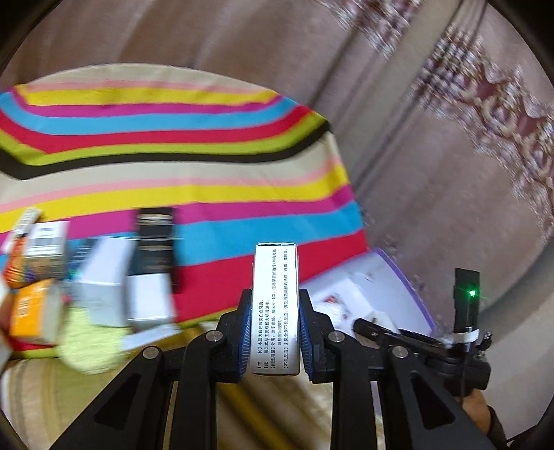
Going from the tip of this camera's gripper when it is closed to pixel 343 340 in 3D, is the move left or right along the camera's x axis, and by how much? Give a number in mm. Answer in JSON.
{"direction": "right", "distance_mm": 28}

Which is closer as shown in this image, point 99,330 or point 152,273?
point 99,330

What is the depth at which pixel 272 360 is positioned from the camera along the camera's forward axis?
0.288 feet

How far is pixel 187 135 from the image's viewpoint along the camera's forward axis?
0.441 m

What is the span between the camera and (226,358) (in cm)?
6.7

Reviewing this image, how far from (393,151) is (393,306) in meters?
0.761

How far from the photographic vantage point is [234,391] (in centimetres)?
12.6

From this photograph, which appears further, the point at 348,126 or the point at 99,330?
the point at 348,126

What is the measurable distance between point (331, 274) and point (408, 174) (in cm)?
80.8

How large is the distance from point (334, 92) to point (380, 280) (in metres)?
0.591

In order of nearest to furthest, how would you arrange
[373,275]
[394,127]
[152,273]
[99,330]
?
[99,330] → [152,273] → [373,275] → [394,127]

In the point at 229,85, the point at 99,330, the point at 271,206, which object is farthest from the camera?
the point at 229,85

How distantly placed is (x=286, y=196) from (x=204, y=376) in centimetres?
40.2

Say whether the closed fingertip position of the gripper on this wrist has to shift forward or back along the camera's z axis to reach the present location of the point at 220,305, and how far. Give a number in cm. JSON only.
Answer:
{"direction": "forward", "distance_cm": 8.5}

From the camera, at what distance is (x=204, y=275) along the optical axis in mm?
232

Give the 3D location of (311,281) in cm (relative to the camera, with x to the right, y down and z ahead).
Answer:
(5.5, 6.0, 29.6)

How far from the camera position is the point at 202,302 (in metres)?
0.209

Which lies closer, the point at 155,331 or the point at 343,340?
the point at 343,340

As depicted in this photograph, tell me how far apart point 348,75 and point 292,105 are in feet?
0.776

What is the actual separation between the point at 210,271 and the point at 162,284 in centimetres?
8.1

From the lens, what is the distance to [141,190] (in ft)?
0.900

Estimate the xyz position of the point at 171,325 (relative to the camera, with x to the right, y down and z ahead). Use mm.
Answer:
(-78, 66, 142)

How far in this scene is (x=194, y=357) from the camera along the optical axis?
0.061m

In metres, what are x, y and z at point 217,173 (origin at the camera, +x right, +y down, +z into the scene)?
(-0.104, -0.125, 0.385)

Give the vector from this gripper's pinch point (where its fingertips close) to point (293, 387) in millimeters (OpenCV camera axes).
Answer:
(17, 85, 12)

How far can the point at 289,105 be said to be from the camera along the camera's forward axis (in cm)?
53.0

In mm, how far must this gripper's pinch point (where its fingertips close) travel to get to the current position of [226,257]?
146
